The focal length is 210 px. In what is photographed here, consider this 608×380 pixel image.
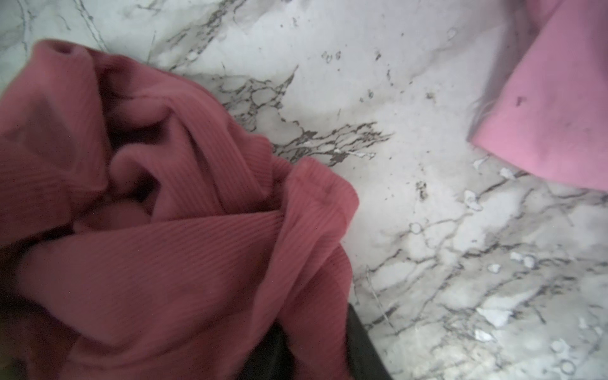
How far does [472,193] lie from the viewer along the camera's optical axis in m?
0.095

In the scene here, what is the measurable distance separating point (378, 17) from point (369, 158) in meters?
0.068

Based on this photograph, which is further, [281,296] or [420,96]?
[420,96]

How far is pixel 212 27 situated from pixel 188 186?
9.8 centimetres

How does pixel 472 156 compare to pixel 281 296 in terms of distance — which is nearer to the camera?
pixel 281 296

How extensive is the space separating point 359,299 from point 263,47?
0.128 metres

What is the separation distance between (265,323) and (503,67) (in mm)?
142

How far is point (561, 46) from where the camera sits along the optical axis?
0.082 meters

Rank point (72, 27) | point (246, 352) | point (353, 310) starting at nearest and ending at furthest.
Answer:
1. point (246, 352)
2. point (353, 310)
3. point (72, 27)

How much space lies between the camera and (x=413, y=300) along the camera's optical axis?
95 millimetres

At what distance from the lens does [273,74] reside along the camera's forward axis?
0.111 m

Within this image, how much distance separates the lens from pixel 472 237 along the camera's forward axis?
94mm

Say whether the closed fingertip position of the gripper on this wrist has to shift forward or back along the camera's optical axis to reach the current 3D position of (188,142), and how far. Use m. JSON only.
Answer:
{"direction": "back", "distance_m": 0.020}

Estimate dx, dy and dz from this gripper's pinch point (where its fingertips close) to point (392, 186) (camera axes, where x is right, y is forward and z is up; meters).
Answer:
(0.038, 0.006, 0.055)

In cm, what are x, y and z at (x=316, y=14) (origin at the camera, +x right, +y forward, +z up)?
(0.2, 11.1, 8.8)

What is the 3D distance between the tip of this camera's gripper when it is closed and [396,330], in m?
0.039

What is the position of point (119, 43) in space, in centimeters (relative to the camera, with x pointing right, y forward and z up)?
(-11.3, 12.4, 8.3)

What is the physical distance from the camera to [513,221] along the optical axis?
0.092m

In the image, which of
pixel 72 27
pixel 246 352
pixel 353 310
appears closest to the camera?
pixel 246 352

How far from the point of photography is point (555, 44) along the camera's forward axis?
83 millimetres

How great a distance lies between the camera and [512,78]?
90 millimetres

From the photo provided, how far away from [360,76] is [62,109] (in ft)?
0.395

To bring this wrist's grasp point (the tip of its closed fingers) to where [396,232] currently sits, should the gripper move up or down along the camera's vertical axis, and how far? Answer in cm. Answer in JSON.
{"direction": "up", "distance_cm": 3.5}

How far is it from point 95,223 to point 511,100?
0.166 metres

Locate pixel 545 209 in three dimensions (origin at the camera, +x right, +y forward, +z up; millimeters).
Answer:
(101, 91, -6)

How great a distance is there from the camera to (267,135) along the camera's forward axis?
0.358 feet

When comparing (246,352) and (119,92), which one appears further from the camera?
(119,92)
